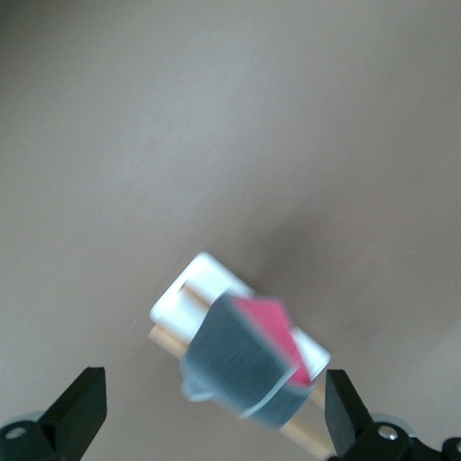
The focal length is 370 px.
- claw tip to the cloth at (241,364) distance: 10.7 centimetres
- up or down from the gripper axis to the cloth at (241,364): down
